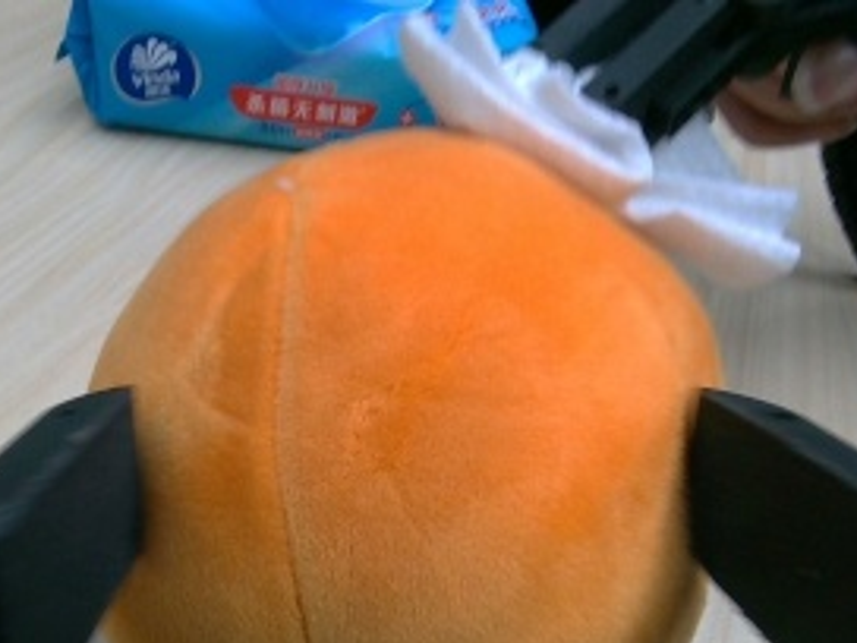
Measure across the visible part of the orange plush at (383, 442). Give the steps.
Actual size ≈ 7.2 cm
Edge pixels: (140, 442), (682, 442)
Size in the image = 682 - 140 = 542 px
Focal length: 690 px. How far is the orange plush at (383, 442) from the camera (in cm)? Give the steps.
Depth = focal length · actual size / size in the image = 690 · 7.2 / 542 = 9.2 cm
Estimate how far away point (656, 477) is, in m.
0.09
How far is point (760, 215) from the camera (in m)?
0.14
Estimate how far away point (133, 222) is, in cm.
26.3
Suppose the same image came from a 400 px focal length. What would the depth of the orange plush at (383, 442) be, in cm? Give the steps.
Depth = focal length · actual size / size in the image = 400 · 7.2 / 542 = 5.3 cm
